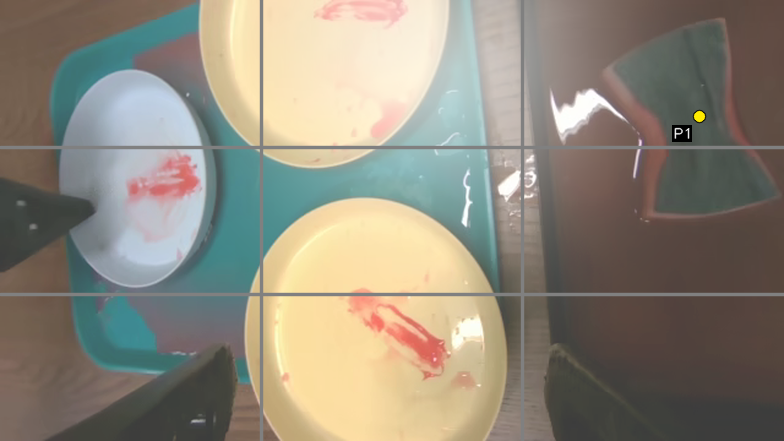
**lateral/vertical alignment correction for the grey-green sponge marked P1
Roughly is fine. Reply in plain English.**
Shift 161 mm right and 34 mm up.

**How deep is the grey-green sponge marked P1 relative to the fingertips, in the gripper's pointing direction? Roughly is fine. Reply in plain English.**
Looks like 139 mm.

